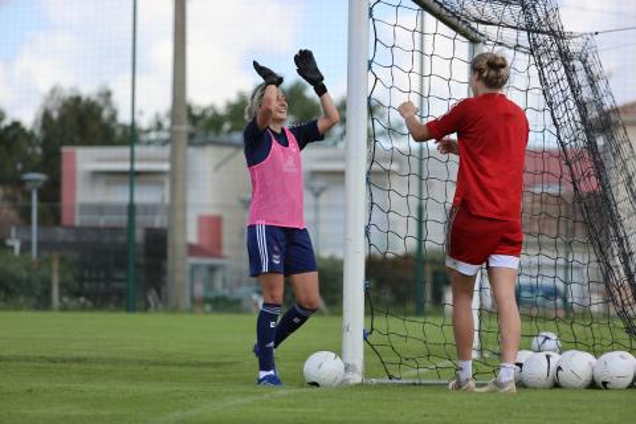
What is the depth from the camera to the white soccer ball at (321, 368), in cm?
1606.2
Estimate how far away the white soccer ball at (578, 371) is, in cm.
1606.2
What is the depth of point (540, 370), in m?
16.109
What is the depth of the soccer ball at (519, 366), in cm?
1664.1
